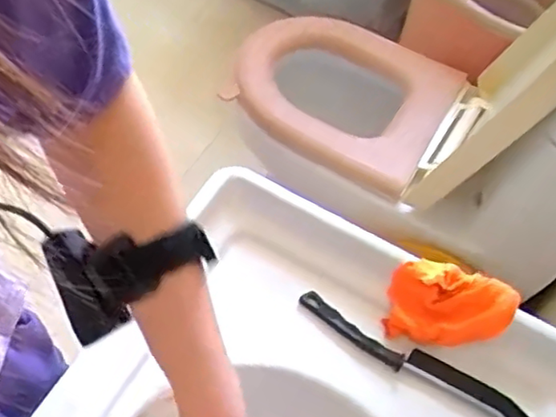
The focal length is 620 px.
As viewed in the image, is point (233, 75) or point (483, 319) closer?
point (483, 319)

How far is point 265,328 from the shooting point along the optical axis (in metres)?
0.579

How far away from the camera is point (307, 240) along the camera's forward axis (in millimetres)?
605

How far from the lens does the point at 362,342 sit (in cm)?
57.1

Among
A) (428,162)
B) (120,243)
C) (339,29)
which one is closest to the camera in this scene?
(120,243)

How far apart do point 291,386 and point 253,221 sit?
0.532 feet

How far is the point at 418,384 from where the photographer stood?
1.840 feet

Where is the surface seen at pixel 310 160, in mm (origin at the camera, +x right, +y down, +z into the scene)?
(57, -86, 1126)

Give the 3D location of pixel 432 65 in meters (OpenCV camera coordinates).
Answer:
(0.301, -0.282, 1.255)

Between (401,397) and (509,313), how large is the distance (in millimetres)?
119

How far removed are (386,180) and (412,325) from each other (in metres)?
0.542

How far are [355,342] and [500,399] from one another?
130mm

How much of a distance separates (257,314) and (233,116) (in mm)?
654

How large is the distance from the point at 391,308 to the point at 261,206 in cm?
15.5

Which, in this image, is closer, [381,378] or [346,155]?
[381,378]

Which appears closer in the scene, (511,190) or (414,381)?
(414,381)

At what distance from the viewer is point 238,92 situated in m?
1.161

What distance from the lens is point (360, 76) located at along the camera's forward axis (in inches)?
50.17

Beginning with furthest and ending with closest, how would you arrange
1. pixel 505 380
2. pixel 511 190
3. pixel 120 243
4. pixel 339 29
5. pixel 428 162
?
pixel 339 29
pixel 428 162
pixel 511 190
pixel 505 380
pixel 120 243

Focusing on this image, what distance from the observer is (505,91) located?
122.1cm

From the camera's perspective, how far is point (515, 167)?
3.204 ft

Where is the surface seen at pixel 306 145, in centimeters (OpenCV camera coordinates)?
(5.0, -11.4, 112.7)

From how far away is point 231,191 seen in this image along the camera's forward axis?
2.022 ft
